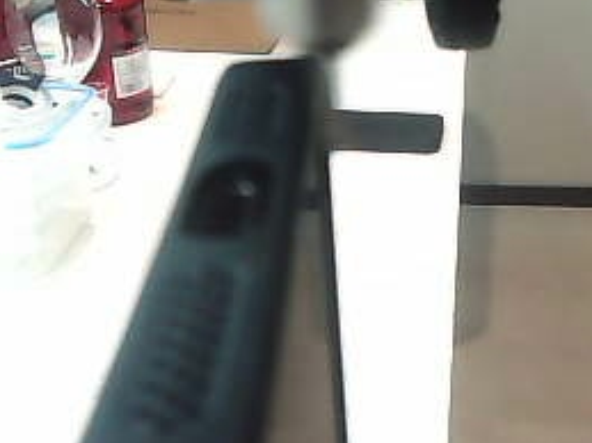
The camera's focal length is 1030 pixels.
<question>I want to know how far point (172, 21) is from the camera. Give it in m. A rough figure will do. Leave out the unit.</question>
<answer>1.30</answer>
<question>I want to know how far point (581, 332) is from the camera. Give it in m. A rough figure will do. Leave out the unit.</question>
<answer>2.00</answer>
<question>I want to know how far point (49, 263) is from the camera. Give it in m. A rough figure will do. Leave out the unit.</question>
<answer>0.83</answer>
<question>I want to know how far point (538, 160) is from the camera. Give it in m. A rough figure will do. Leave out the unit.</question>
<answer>2.37</answer>
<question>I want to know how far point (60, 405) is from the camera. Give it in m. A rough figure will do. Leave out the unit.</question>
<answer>0.69</answer>
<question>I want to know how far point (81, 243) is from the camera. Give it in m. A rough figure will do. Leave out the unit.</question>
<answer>0.88</answer>
